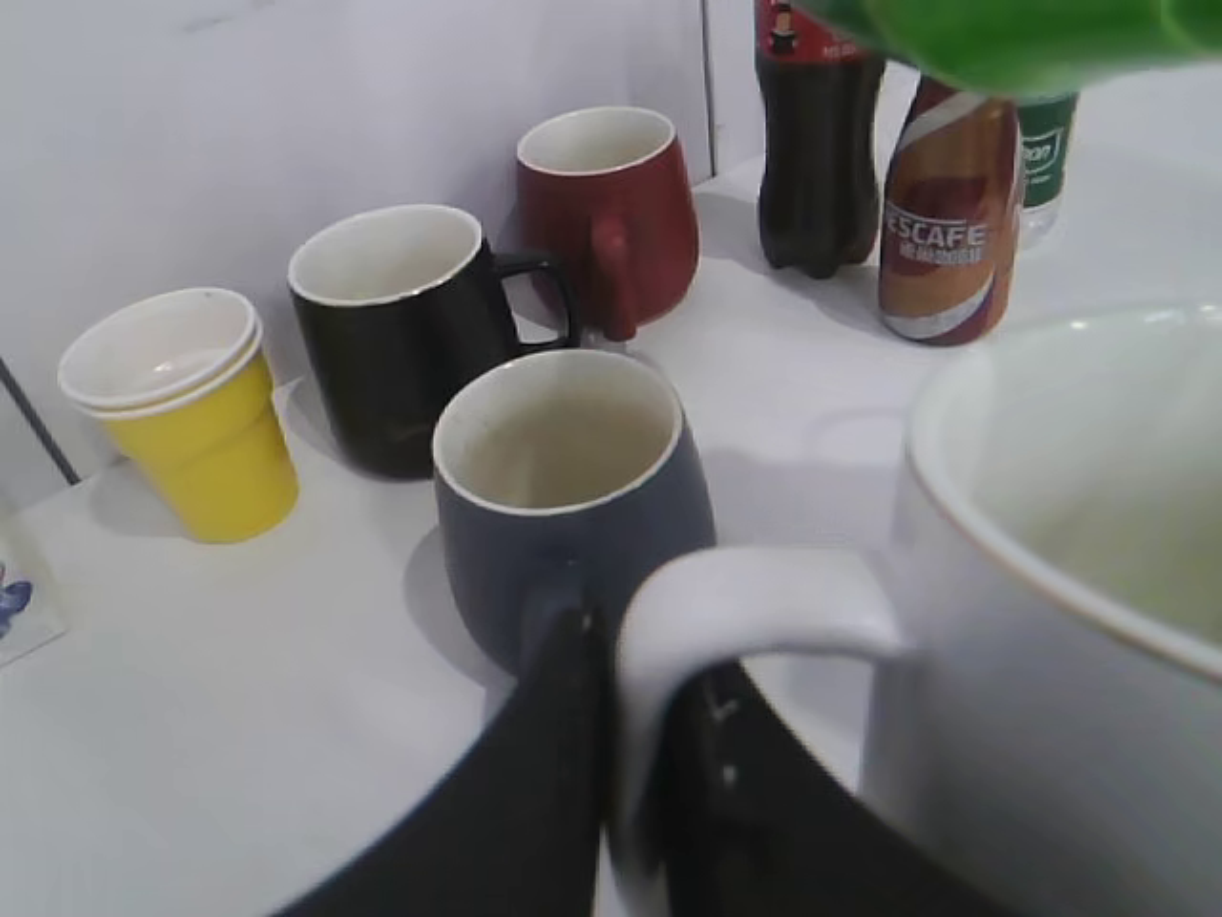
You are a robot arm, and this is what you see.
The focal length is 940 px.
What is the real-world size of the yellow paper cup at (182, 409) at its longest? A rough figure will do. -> roughly 10 centimeters
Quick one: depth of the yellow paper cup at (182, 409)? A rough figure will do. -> roughly 34 centimeters
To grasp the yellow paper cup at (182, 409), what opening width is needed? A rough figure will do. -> roughly 6 centimeters
